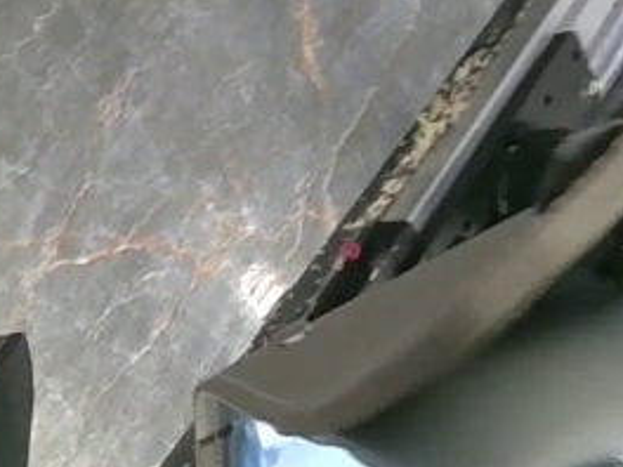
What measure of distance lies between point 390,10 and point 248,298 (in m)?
0.158

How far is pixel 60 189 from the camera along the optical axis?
1.178ft

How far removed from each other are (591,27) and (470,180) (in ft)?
0.495

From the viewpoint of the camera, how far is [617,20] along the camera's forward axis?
64.5 cm

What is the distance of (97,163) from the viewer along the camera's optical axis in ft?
1.214

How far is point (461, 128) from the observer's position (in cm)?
53.5

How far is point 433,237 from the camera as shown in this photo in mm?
520

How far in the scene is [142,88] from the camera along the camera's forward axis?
0.383 m

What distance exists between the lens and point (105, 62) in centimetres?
37.0

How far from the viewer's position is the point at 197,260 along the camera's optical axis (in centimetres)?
40.8

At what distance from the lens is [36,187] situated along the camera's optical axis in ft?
1.153

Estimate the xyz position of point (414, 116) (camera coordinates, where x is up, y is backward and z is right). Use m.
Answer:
(0.057, -0.505, 0.049)

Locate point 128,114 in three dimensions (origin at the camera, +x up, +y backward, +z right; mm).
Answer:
(45, -380, -69)

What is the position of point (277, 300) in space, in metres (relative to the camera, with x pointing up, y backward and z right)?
(-0.029, -0.443, -0.016)
